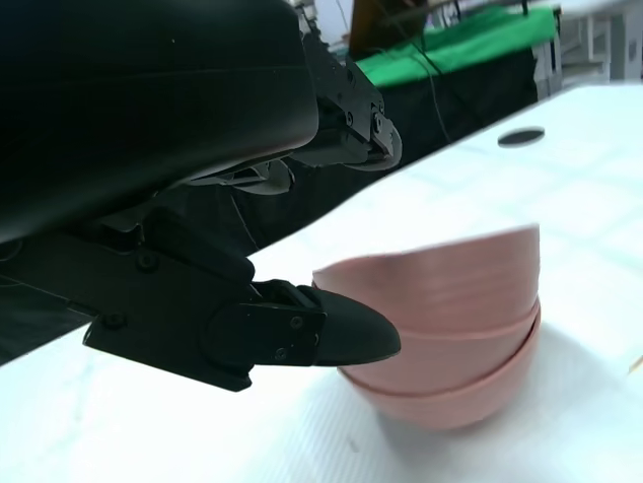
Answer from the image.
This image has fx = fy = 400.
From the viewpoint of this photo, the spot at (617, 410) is 20.5 centimeters away.
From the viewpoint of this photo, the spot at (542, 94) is 92.3 centimeters away.
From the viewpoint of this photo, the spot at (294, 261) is 46.7 centimeters away.
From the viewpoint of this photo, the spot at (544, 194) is 40.6 centimeters away.
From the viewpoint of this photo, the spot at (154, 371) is 37.3 centimeters away.
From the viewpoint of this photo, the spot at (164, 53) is 6.4 centimeters away.
